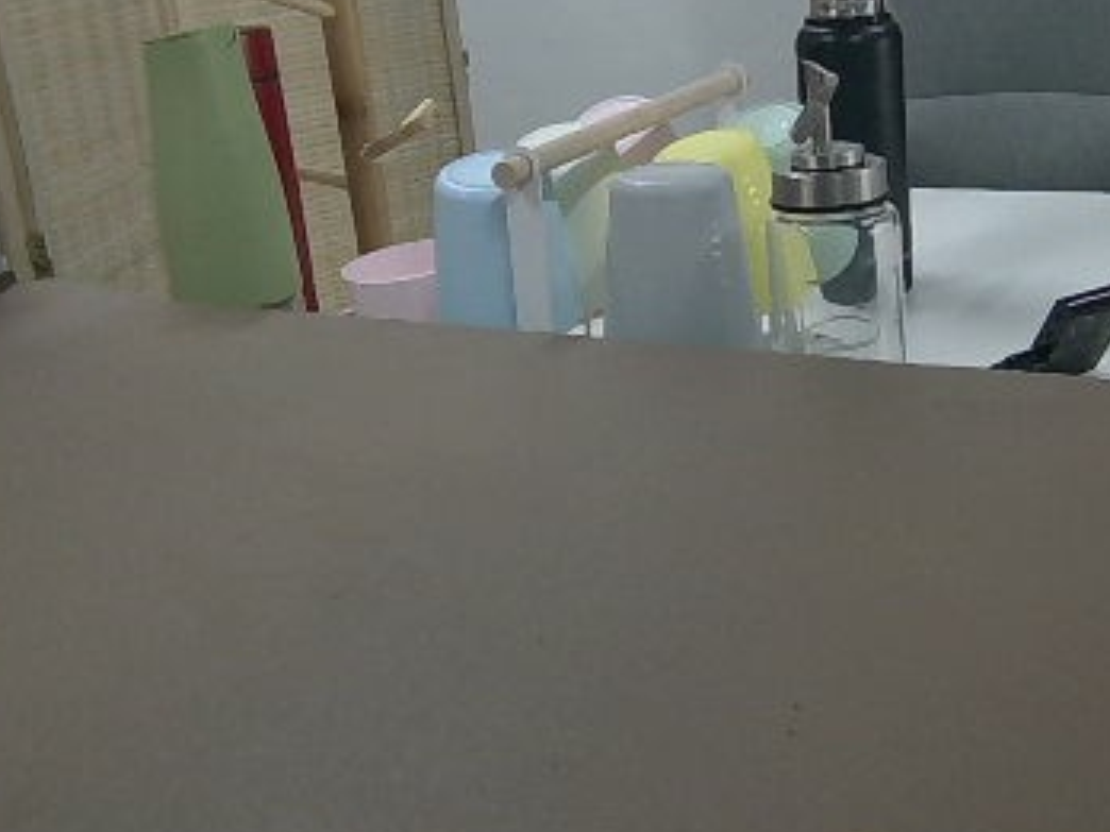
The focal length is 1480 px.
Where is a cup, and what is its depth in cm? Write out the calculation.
Pixel: (680, 291)
Edge pixels: (607, 255), (747, 255)
Apparent size = 747 - 607 = 140 px
Physical size: about 6.4 cm
Depth = focal length * physical size / apparent size = 1480 * 6.4 / 140 = 67.7 cm
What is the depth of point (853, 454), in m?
0.500
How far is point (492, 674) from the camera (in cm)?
38.7
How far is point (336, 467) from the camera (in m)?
0.530
